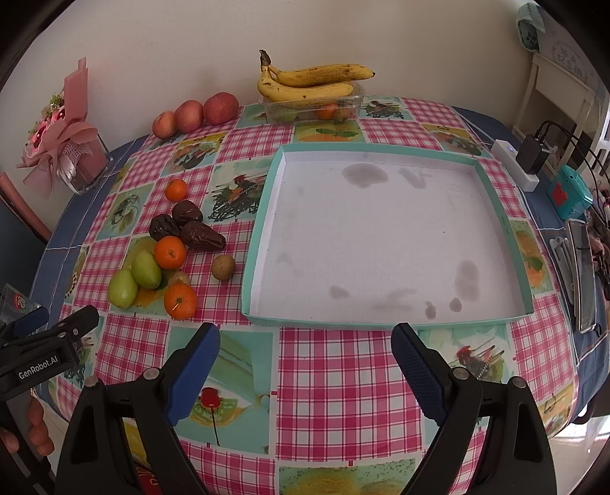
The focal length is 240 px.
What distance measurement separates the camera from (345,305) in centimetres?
20.2

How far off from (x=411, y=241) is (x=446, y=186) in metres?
0.114

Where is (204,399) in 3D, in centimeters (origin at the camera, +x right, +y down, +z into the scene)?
(-8.9, 12.3, 16.9)

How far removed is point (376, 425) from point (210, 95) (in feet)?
2.133

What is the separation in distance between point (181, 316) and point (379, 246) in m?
0.204

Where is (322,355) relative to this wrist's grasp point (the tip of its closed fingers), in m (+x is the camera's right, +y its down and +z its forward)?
(0.014, 0.042, 0.056)

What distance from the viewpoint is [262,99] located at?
326 mm

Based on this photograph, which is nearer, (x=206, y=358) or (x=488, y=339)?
(x=206, y=358)

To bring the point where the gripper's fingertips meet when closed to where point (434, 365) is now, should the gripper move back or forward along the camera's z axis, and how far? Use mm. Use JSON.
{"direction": "back", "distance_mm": 59}

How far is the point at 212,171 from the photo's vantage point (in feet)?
1.045

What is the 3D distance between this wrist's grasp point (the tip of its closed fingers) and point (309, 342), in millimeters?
70

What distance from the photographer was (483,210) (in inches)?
9.16

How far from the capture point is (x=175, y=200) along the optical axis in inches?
11.40

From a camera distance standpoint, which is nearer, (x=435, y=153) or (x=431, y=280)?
(x=431, y=280)

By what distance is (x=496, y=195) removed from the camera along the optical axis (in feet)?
0.692

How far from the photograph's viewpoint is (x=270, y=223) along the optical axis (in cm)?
25.1

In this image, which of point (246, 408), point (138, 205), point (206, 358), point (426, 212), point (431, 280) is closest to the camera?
point (206, 358)

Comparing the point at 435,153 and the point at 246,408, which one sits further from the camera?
the point at 435,153

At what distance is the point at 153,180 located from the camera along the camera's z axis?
0.338 meters

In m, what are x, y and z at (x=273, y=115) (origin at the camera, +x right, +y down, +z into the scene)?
(-0.052, -0.247, 0.337)

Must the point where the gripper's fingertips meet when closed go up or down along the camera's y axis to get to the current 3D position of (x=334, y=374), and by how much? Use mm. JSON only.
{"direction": "down", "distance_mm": 56}

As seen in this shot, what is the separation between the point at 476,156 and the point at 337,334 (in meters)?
0.359

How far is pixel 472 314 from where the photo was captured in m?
0.180

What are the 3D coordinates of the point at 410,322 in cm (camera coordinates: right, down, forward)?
(9.4, 5.4, 18.7)

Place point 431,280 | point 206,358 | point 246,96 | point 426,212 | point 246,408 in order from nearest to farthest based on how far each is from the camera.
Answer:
point 206,358 < point 246,408 < point 431,280 < point 426,212 < point 246,96

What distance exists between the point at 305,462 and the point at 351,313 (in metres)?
0.137

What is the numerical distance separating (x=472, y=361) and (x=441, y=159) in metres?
0.255
